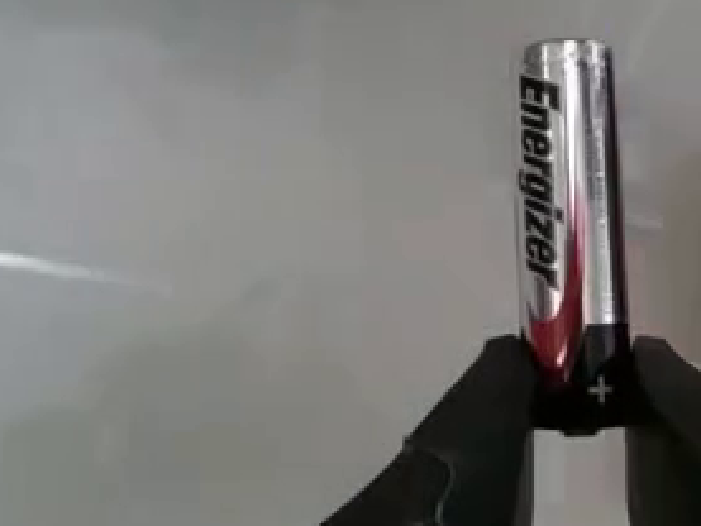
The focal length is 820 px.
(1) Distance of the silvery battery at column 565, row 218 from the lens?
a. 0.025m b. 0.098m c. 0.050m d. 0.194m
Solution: b. 0.098m
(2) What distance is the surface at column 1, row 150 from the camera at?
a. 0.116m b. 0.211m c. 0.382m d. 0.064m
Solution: b. 0.211m
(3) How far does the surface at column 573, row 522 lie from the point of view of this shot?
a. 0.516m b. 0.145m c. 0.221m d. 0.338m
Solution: c. 0.221m
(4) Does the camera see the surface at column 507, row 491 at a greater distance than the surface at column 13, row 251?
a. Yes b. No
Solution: b. No
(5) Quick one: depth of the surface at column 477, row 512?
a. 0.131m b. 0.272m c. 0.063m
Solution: c. 0.063m
